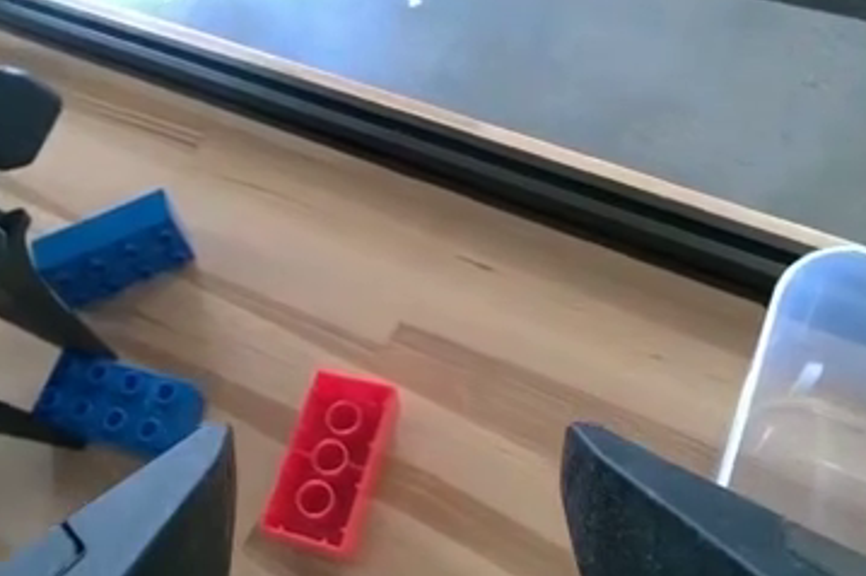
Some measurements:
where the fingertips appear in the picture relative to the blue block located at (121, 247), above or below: below
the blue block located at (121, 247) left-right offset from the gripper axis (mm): 106 left
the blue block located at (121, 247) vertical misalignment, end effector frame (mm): 34 down
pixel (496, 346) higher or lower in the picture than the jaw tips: higher
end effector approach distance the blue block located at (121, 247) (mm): 239
